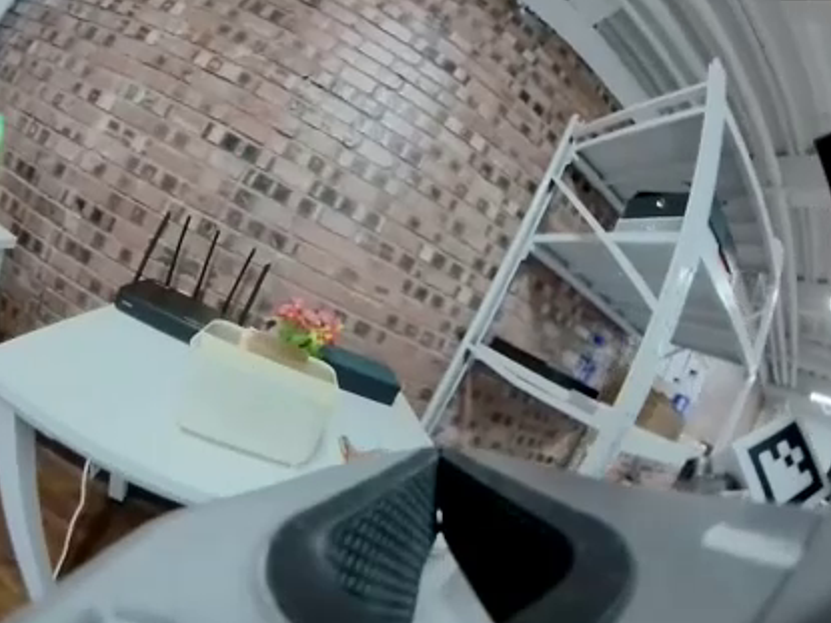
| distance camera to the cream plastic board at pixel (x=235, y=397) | 328 millimeters |
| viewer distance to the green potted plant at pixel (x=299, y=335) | 598 millimeters |
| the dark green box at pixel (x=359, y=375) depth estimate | 764 millimeters |
